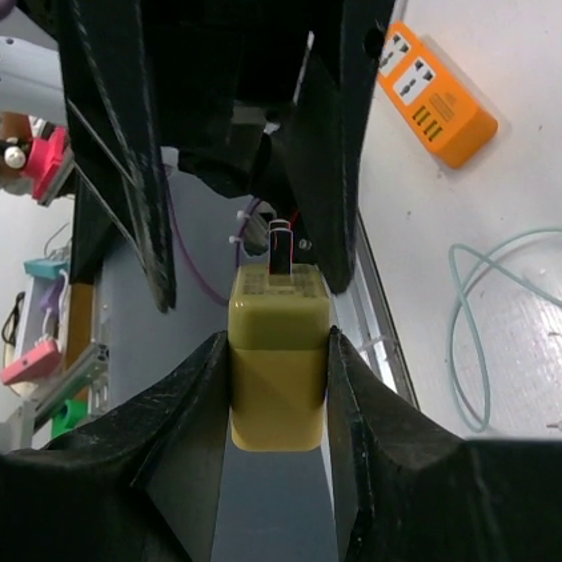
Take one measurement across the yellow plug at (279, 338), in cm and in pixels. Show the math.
Physical size ≈ 4.8 cm
Opposite edges: (279, 275), (279, 450)
Size in the image = 450 - 275 = 175 px
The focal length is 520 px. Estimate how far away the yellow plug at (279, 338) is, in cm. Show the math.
Depth = focal length · physical size / size in the image = 520 · 4.8 / 175 = 14.3 cm
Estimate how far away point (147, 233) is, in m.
0.150
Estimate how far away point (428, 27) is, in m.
0.485
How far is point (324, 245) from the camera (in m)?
0.181
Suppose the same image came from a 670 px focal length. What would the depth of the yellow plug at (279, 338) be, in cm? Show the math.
Depth = focal length · physical size / size in the image = 670 · 4.8 / 175 = 18.4 cm
